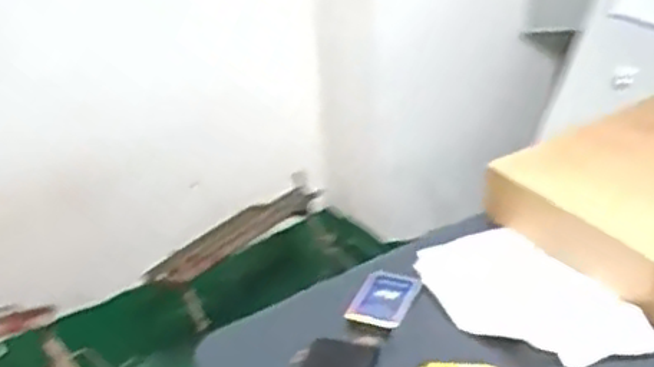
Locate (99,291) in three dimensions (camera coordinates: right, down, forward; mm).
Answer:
(-580, 276, 2122)

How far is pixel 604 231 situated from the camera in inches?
36.28

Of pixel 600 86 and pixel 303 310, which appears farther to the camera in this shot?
pixel 600 86

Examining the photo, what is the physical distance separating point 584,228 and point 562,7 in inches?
44.47

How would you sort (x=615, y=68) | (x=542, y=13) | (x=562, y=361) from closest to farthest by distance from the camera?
1. (x=562, y=361)
2. (x=615, y=68)
3. (x=542, y=13)

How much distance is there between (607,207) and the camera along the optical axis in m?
0.96

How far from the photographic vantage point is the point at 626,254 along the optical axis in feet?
3.00

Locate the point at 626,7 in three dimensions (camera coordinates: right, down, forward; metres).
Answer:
(0.442, -0.260, 1.302)

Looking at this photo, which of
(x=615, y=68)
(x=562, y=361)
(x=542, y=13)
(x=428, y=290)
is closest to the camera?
(x=562, y=361)

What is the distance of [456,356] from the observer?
0.89 metres

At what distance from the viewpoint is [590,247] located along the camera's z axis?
94.4cm

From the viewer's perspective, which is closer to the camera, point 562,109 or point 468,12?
point 562,109

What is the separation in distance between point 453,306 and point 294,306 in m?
0.19

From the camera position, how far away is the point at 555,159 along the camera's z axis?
1.06 m

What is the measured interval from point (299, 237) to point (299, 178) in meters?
0.20

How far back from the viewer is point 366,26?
2.01 metres

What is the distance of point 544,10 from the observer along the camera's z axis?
196.0cm

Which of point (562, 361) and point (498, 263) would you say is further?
point (498, 263)

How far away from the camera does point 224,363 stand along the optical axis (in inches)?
37.33

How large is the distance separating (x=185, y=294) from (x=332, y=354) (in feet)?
3.35

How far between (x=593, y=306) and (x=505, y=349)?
0.359ft

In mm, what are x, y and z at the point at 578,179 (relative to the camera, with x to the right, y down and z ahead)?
(293, -4, 1010)

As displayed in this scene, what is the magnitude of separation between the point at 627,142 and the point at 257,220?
93.6 centimetres
